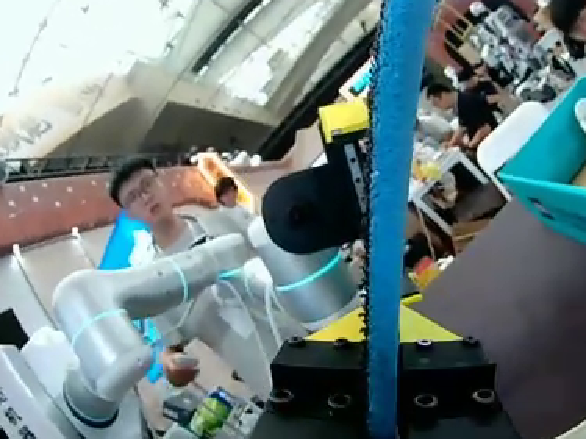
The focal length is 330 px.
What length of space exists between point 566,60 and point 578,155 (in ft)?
10.824

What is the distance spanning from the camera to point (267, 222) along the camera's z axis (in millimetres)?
271

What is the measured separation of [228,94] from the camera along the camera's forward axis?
250.25 inches

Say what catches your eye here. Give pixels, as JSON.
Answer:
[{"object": "insole", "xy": [410, 114]}]

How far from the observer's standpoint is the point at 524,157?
507 millimetres

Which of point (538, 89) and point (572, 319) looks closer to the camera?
point (572, 319)

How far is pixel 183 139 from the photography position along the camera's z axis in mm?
6258

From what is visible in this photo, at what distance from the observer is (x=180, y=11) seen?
4.197 m

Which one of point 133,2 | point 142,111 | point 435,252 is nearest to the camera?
point 435,252

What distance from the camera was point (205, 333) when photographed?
98.5 cm

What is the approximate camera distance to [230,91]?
20.711 feet

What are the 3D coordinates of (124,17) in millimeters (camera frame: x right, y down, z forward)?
(-2600, -2599, 3559)

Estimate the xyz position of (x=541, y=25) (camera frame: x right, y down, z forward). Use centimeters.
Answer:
(336.7, -278.3, 307.1)

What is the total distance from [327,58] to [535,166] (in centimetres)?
700.0

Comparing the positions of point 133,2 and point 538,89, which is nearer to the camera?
point 538,89

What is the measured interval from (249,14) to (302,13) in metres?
1.274

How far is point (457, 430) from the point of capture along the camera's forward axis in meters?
0.053

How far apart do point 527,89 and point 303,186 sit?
4.617 meters
